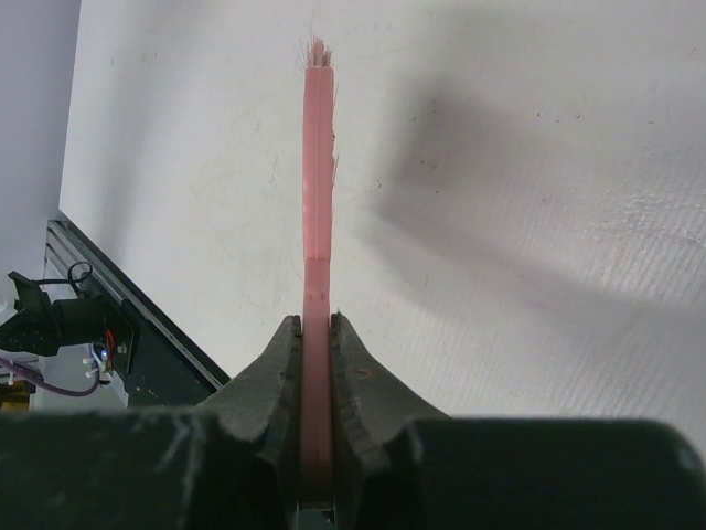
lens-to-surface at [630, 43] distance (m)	0.225
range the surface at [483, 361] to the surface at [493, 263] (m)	0.056
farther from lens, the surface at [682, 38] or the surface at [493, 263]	surface at [493, 263]
